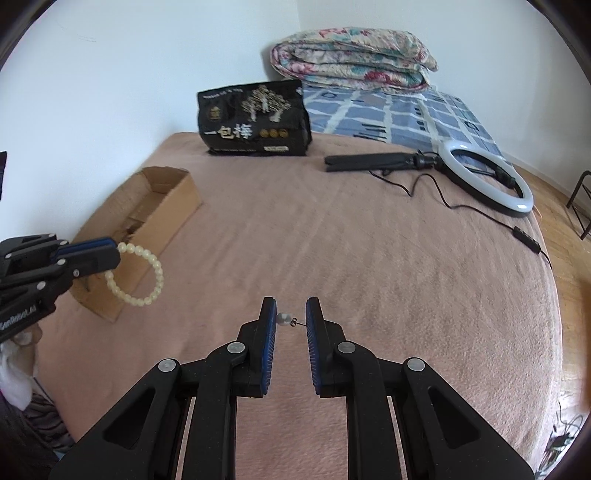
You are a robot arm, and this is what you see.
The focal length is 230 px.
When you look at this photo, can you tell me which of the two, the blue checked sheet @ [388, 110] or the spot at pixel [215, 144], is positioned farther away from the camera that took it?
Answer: The more distant is the blue checked sheet @ [388, 110].
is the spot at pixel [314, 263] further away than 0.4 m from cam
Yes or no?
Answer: No
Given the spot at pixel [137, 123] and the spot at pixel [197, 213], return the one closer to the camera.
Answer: The spot at pixel [197, 213] is closer to the camera.
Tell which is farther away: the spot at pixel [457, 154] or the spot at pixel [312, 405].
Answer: It would be the spot at pixel [457, 154].
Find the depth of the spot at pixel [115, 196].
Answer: I'd say 0.335 m.
